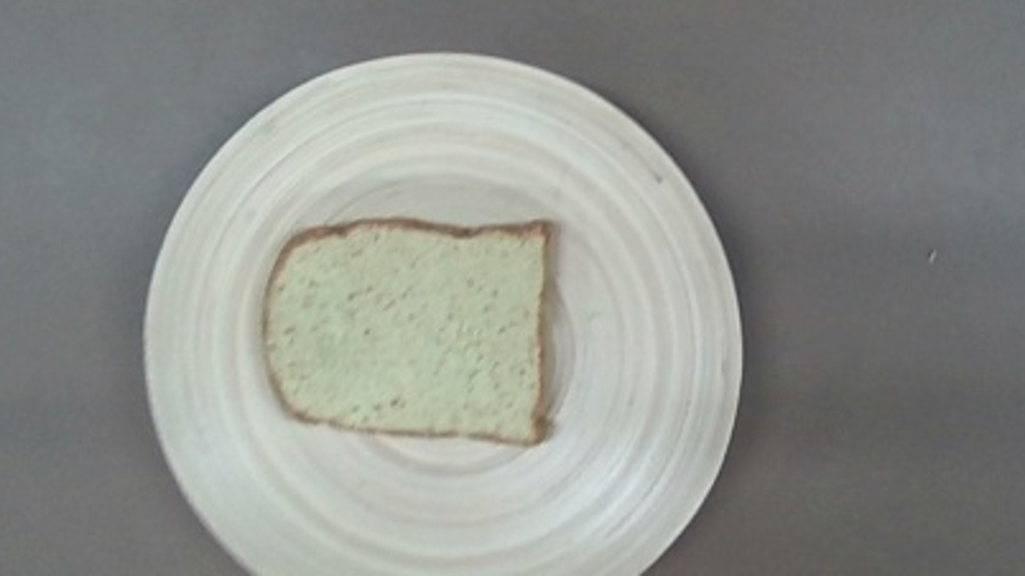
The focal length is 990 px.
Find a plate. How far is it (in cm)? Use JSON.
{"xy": [638, 488], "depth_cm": 53.0}
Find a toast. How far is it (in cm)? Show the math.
Location: (414, 327)
Edges: (263, 320), (546, 334)
Size in the image = √((546 - 263)² + (334 - 320)²) = 283 px
Real size ≈ 14.4 cm
Distance = focal length × real size / size in the image = 990 × 14.4 / 283 = 50.4 cm
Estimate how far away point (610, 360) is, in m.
0.52
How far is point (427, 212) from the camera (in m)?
0.51
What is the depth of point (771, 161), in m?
0.53
